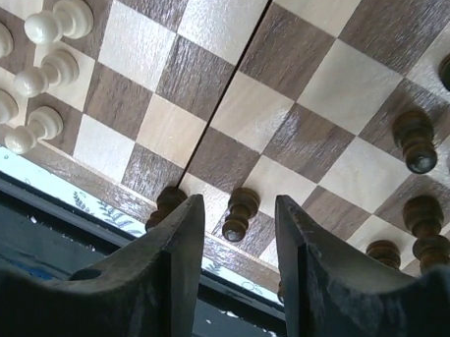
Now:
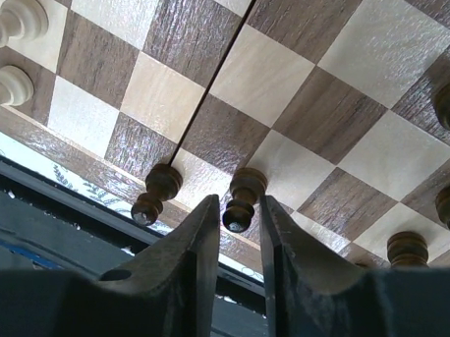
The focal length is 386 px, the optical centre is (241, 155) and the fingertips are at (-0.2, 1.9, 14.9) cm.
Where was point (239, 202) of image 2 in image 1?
[235, 216]
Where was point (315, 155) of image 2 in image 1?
[299, 176]
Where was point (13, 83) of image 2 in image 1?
[47, 120]
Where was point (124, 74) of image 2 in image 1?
[140, 111]
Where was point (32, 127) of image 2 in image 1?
[60, 157]
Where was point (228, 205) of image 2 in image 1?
[226, 219]
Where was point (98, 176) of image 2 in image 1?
[115, 199]
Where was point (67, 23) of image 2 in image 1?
[94, 71]
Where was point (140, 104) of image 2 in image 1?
[153, 136]
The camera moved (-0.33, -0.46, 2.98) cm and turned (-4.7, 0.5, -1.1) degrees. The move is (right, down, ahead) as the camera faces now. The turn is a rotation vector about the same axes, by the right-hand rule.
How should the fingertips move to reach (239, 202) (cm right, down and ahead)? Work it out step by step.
Match in image 1: (235, 216)
Lens distortion: small
Without the rotation = (235, 216) rotated by (4.7, -0.5, 1.1) degrees = (231, 184)
Shift in y = 184 - 202 = -18 px
Pixels from centre = 184 - 155 = 29 px
Depth = (focal length * move down - pixels from centre * move ahead) / shift = (386 * (-0.46) - 29 * 2.98) / (-18) = (-177.56 - 86.42) / (-18) = -263.98 / (-18) = 14.7 cm
Right of the camera = (x - centre x) * depth / focal length = (239 - 241) * 14.7 / 386 = -0.1 cm
Down from the camera = (y - centre y) * depth / focal length = (202 - 155) * 14.7 / 386 = 1.8 cm
From the fingertips = (right, down, depth) - fingertips = (-0.1, 1.8, 14.7) - (-0.2, 1.9, 14.9) = (0.1, -0.1, -0.2) cm
Between the fingers? yes
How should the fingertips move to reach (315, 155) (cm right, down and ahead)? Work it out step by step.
Match in image 1: (299, 176)
Lens distortion: small
Without the rotation = (299, 176) rotated by (4.7, -0.5, 1.1) degrees = (295, 145)
Shift in x = 295 - 315 = -20 px
Pixels from centre = 295 - 241 = 54 px
Depth = (focal length * move right - pixels from centre * move ahead) / shift = (386 * (-0.33) - 54 * 2.98) / (-20) = (-127.38 - 160.92) / (-20) = -288.3 / (-20) = 14.4 cm
Right of the camera = (x - centre x) * depth / focal length = (315 - 241) * 14.4 / 386 = 2.8 cm
Down from the camera = (y - centre y) * depth / focal length = (155 - 155) * 14.4 / 386 = 0.0 cm
From the fingertips = (right, down, depth) - fingertips = (2.8, 0.0, 14.4) - (-0.2, 1.9, 14.9) = (3.0, -1.9, -0.5) cm
Between the fingers? maybe
